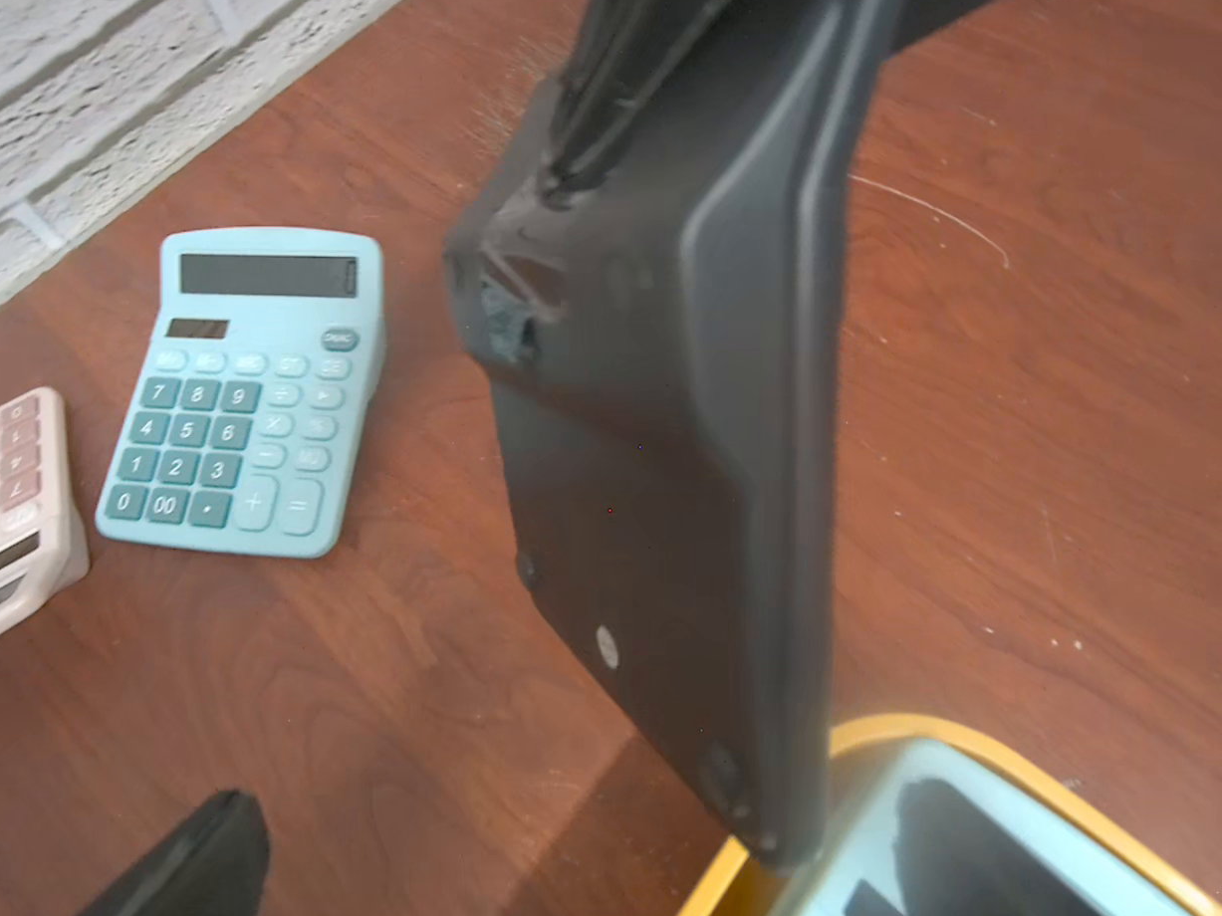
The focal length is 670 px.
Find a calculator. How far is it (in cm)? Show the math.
Position in the image: (232, 468)
Opposite edges: (211, 551), (291, 228)
Apparent span = √((291 − 211)² + (551 − 228)²) = 333 px
Physical span ≈ 14.7 cm
Depth = focal length × physical span ÷ apparent span = 670 × 14.7 ÷ 333 = 29.6 cm
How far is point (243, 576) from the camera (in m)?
0.297
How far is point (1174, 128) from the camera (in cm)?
34.6
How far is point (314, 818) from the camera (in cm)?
25.1
